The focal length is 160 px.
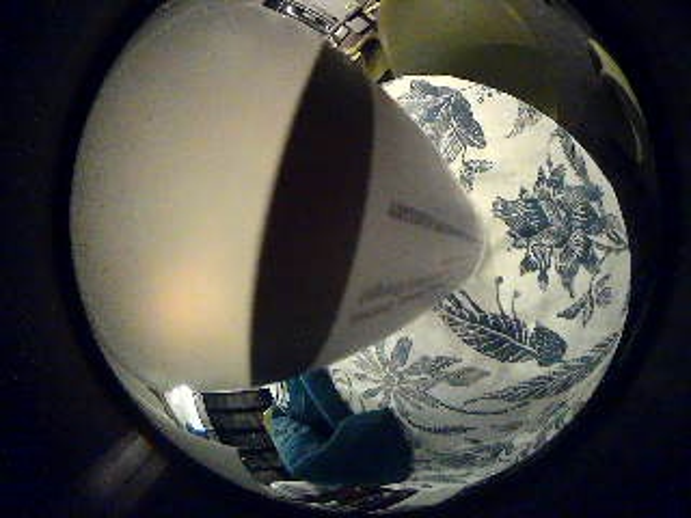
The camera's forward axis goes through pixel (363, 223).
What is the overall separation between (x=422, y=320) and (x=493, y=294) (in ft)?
0.18

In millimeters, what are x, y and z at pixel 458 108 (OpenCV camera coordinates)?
(79, -94, 110)

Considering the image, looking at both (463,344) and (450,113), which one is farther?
(450,113)

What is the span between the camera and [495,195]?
3.42 inches

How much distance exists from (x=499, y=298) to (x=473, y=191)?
0.236 ft

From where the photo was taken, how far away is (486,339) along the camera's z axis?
71 mm

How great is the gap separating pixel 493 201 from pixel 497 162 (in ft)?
0.09

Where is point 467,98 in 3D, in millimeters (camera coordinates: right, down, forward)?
(88, -104, 105)

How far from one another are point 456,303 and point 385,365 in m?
0.09

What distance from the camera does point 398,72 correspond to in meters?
0.39

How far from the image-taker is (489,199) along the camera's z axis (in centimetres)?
9.0

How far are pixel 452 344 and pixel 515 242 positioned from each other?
0.258 feet

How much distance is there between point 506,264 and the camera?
76mm

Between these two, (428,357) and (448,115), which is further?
(448,115)

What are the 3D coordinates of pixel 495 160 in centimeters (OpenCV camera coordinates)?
(8.8, -3.9, 8.9)

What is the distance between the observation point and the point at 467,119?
105 millimetres

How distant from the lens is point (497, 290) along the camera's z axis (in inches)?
2.99

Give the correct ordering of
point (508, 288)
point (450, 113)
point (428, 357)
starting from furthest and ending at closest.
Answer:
point (450, 113) > point (428, 357) > point (508, 288)

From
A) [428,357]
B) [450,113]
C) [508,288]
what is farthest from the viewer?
[450,113]

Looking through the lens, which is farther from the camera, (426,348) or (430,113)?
(430,113)

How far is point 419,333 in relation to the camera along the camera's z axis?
10.3 cm

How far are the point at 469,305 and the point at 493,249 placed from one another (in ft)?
0.13

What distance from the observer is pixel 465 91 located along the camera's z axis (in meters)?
0.11
